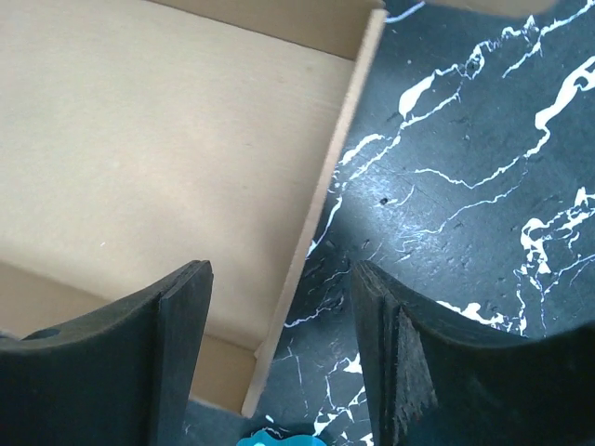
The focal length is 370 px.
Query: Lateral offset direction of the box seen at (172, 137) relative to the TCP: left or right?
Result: left
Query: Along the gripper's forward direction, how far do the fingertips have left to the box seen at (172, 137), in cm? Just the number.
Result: 9.7
